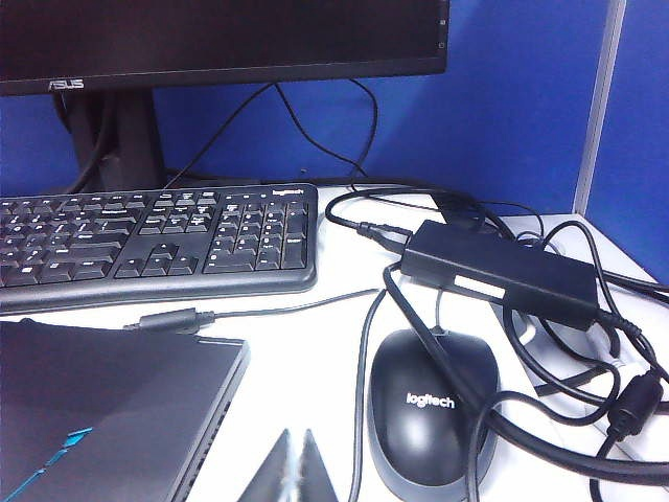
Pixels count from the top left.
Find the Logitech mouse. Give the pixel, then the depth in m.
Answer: (431, 413), 0.20 meters
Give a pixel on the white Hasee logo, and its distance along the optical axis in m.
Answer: Not in frame
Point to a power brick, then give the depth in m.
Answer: (502, 274), 0.32 meters
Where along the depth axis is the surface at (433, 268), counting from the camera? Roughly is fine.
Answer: 0.33 meters
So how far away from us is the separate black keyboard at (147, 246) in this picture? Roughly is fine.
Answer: 0.38 meters
